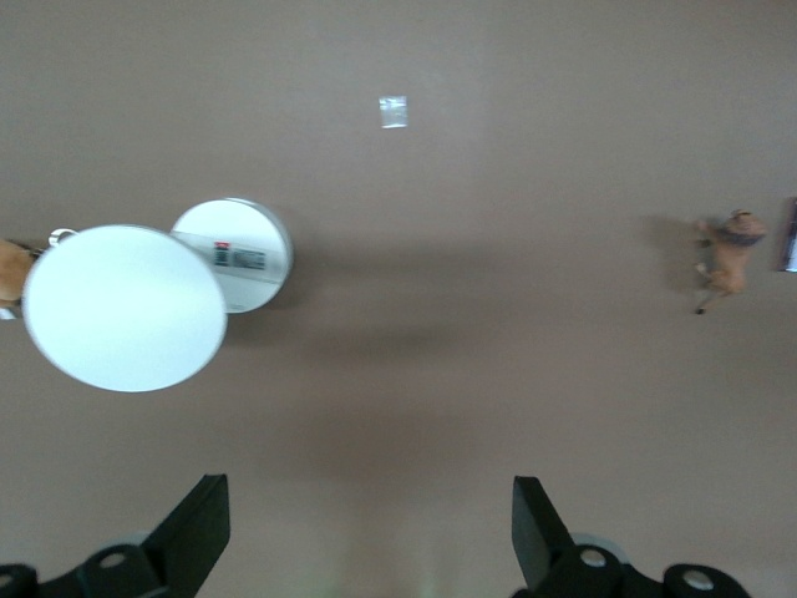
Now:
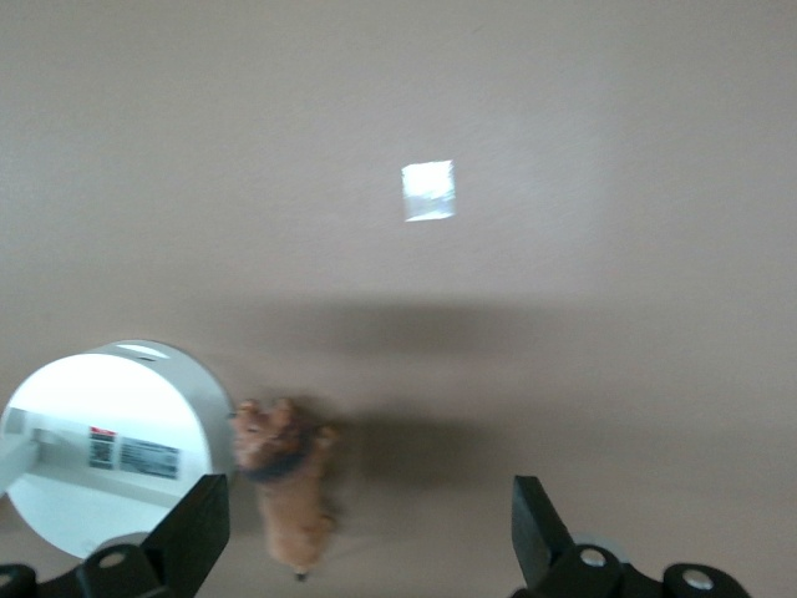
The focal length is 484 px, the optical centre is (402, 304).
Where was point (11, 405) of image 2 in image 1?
[174, 229]
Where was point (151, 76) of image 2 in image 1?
[236, 41]
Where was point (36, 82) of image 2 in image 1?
[166, 43]
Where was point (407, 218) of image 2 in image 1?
[383, 126]
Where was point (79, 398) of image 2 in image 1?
[210, 225]
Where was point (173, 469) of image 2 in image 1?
[262, 264]
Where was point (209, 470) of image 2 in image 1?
[283, 262]
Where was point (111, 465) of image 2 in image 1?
[228, 264]
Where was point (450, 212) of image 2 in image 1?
[405, 123]
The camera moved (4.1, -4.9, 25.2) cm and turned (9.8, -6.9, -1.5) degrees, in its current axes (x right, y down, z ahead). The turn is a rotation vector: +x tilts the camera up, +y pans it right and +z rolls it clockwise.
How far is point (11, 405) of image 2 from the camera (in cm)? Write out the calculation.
Same point in image 1: (174, 229)
Lens distortion: small
Without the rotation = (174, 229) rotated by (-9.8, 6.9, 1.5) degrees = (245, 309)
Disparity in x = 245 - 11 = 234 px
Pixels from centre = 245 - 402 = -157 px
Depth = (focal length · move right - pixels from centre · move ahead) / disparity = (484 · 4.1 - (-157) · 25.2) / 234 = (1984.4 - (-3956.4)) / 234 = 5940.8 / 234 = 25.4 cm
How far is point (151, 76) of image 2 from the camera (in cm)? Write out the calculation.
Same point in image 1: (236, 41)
Lens distortion: small
Without the rotation = (236, 41) rotated by (-9.8, 6.9, 1.5) degrees = (313, 143)
Disparity in x = 313 - 151 = 162 px
Pixels from centre = 313 - 402 = -89 px
Depth = (focal length · move right - pixels from centre · move ahead) / disparity = (484 · 4.1 - (-89) · 25.2) / 162 = (1984.4 - (-2242.8)) / 162 = 4227.2 / 162 = 26.1 cm
